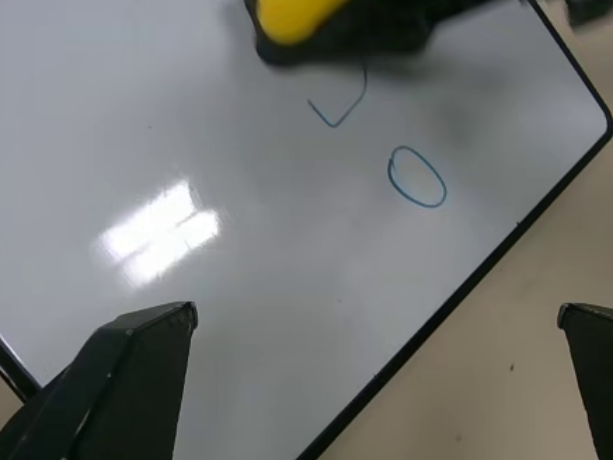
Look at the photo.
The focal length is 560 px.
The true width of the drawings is three centimetres.
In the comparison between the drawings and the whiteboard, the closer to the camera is the whiteboard.
